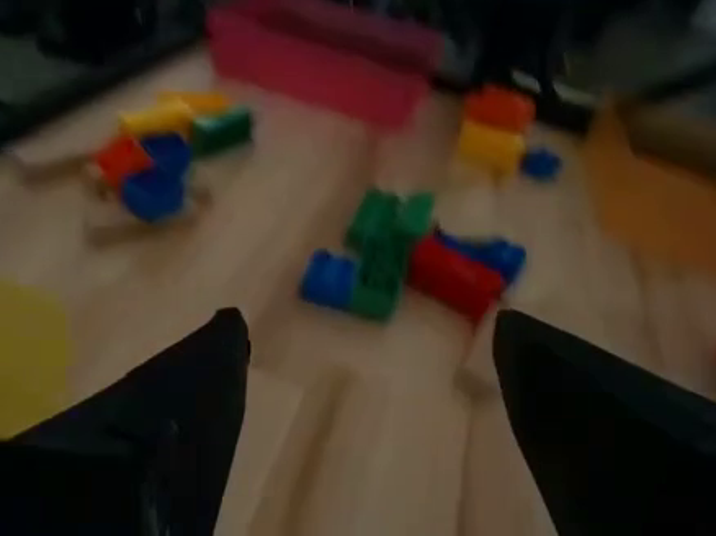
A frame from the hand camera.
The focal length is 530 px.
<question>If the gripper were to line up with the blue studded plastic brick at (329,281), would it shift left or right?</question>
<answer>left</answer>
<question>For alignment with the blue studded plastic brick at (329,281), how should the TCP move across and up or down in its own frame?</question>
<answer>1.2 cm to the left, then 8.4 cm down</answer>
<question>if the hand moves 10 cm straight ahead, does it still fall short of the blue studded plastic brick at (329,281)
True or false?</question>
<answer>true</answer>
